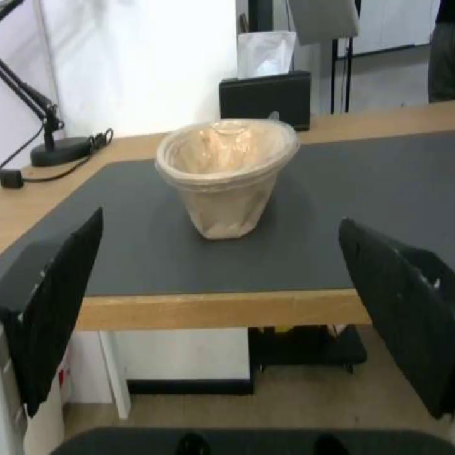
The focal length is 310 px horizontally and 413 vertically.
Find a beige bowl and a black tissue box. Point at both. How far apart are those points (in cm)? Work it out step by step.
Beige bowl: at (248, 147), depth: about 40.2 cm
Black tissue box: at (246, 98), depth: about 67.0 cm
Difference across the image: about 14.0 cm
Depth difference = 67.0 - 40.2 = 26.8 cm
Distance = sqrt(difference across the image^2 + depth difference^2) = sqrt(14.0^2 + 26.8^2) = 30.2 cm
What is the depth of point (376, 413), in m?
1.13
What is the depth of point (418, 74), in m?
2.65
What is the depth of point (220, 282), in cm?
27.2
